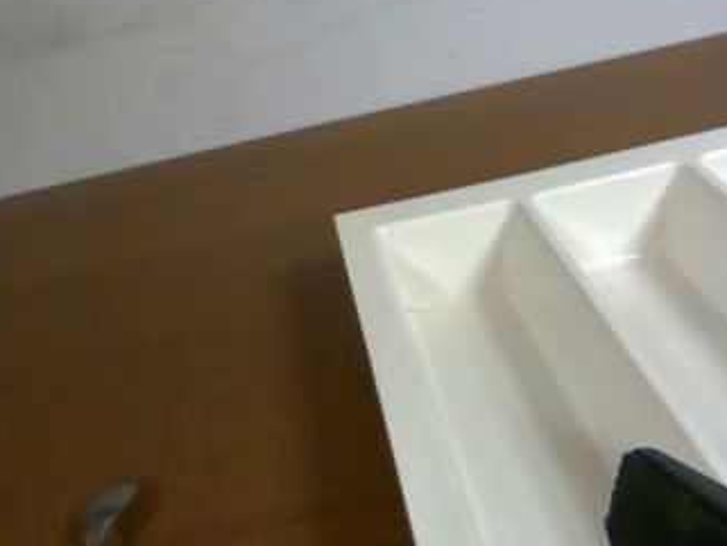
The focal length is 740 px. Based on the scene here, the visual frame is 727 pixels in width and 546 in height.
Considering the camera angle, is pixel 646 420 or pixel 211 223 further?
pixel 211 223

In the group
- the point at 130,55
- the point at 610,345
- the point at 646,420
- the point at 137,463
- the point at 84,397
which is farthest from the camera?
the point at 130,55

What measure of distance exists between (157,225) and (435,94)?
10.06 inches

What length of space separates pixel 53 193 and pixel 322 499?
1.353 ft

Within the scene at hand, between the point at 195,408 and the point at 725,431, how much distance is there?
0.227 m

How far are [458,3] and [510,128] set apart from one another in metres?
0.114

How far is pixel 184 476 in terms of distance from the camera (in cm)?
32.3

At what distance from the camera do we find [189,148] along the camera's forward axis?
0.600 m

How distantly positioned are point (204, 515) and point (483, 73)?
43.5cm

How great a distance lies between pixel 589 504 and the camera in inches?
11.40

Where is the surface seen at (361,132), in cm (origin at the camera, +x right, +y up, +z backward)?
(-0.3, 11.2, -58.5)

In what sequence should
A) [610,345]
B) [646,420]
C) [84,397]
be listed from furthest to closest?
1. [84,397]
2. [610,345]
3. [646,420]

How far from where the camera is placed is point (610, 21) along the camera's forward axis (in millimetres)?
601

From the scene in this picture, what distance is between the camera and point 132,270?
1.540ft

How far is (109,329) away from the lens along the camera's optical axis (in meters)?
0.421

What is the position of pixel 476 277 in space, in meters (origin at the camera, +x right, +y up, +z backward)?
(0.057, -0.002, -0.390)

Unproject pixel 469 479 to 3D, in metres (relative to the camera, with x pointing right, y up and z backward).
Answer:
(0.041, -0.082, -0.306)

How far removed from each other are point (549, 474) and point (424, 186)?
238 millimetres

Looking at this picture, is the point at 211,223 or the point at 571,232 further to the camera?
the point at 211,223

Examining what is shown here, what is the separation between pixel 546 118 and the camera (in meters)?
0.546

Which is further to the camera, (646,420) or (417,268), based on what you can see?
(417,268)

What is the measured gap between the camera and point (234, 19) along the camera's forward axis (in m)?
0.555

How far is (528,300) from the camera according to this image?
370mm
